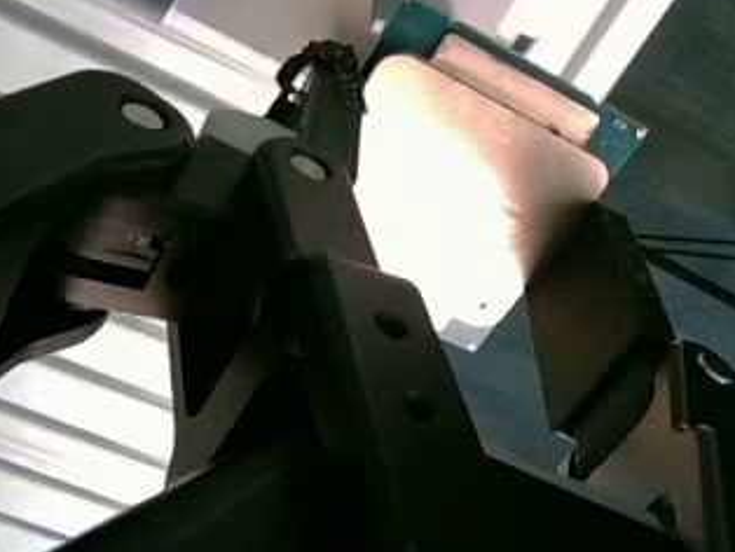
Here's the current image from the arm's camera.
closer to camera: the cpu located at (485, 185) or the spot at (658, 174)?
The cpu located at (485, 185)

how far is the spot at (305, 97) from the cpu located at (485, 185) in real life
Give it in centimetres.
About 3.3 cm

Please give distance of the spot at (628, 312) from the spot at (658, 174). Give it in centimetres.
About 125.5 cm

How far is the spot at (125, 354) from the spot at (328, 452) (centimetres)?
About 38.3 cm

